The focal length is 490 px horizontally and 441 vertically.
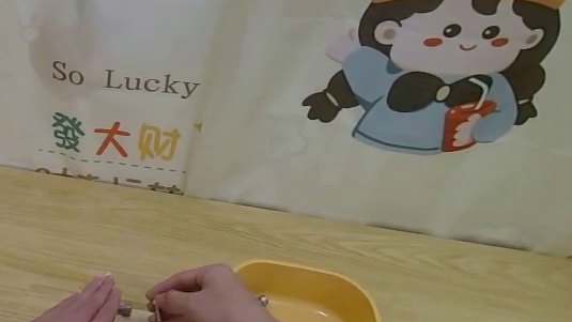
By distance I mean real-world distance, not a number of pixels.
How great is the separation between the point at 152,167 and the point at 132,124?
3.45 inches

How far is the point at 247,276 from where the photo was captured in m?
0.599

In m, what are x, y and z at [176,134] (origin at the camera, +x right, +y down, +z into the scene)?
(-0.159, -0.043, 0.722)

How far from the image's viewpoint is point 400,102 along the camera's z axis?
68.8 cm

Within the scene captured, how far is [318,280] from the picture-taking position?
59.6 cm

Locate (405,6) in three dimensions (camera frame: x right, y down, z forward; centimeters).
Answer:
(13.2, -19.9, 62.2)

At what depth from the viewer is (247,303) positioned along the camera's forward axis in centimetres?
45.4

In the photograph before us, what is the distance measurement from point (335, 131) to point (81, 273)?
402 mm

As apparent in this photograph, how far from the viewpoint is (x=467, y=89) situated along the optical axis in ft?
2.267

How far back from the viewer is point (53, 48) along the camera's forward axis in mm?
619

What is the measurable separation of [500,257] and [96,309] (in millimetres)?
587

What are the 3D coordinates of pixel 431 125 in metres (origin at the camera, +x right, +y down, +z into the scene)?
(0.176, -0.053, 0.710)

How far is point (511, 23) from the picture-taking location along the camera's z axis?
0.648 meters

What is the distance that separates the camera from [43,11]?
590 mm

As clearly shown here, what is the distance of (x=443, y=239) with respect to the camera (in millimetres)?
831
